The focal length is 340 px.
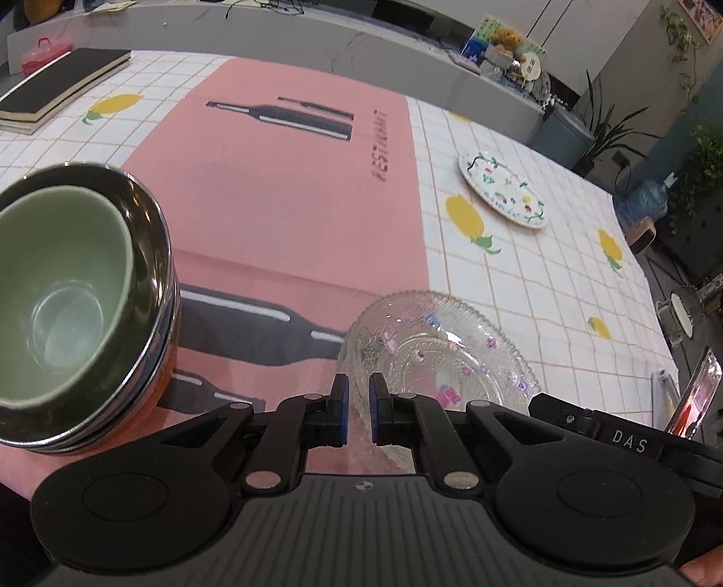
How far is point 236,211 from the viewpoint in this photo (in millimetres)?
246

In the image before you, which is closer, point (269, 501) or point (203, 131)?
point (269, 501)

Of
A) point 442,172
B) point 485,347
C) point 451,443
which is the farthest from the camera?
point 442,172

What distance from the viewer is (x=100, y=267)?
0.391ft

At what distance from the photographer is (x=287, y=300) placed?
0.731ft

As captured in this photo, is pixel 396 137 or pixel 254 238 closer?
pixel 254 238

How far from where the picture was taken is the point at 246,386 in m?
0.185

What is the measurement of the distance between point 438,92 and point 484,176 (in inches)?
46.53

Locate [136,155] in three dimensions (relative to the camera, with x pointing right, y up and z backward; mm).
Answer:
(-212, 138, -242)

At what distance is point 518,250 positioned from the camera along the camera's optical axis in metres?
0.350

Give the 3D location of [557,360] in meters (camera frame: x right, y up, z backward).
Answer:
(0.188, -0.056, -0.284)

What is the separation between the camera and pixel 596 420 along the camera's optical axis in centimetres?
13.1

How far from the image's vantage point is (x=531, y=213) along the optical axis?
39.5cm

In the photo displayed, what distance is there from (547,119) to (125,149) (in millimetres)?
1634

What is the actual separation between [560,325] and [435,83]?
4.464ft

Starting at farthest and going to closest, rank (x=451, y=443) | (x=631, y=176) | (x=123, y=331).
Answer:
(x=631, y=176), (x=123, y=331), (x=451, y=443)

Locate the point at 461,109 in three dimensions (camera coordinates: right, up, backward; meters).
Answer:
(0.457, 0.893, -1.338)

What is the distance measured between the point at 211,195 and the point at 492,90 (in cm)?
149.6

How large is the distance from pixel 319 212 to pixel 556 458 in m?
0.253

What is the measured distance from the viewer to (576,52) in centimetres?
112.5

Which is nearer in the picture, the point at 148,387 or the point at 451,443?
the point at 451,443

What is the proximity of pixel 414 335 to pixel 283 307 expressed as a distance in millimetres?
87

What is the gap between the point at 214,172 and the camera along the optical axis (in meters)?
0.260
